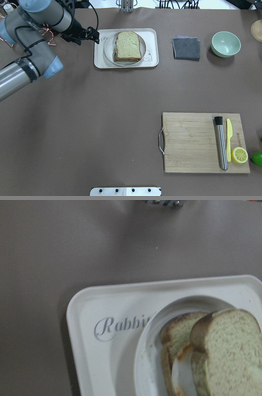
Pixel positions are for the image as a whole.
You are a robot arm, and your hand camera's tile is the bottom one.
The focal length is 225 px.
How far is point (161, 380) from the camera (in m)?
0.265
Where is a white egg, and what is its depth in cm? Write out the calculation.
Position in the image: (184, 376)
Endpoints: (171, 382), (193, 378)
Size in pixels = sqrt((193 - 171)**2 + (382 - 378)**2) = 22 px
Real size ~ 2.4 cm
Depth = focal length * real size / size in pixels = 225 * 2.4 / 22 = 24.5 cm
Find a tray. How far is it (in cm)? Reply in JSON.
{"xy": [97, 358], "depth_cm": 24.6}
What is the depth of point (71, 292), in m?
0.254
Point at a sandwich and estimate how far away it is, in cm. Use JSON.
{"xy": [227, 363], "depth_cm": 24.8}
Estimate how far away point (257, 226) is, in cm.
37.8
